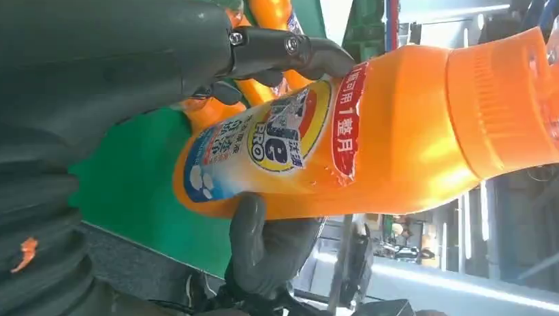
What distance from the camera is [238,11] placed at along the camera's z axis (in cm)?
39.6

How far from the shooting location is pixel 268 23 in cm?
50.7

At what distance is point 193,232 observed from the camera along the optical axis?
414 millimetres

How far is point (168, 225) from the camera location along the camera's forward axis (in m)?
0.37

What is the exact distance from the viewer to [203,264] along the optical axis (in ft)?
1.44

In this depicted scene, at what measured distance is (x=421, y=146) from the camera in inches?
6.27

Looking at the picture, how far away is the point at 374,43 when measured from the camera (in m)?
2.68

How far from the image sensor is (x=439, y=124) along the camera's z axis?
6.18 inches

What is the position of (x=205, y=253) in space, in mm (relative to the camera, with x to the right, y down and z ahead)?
(-111, 144, 441)

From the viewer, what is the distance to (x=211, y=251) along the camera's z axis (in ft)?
1.48

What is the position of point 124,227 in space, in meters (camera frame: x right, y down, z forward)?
(-0.165, 0.075, 0.311)
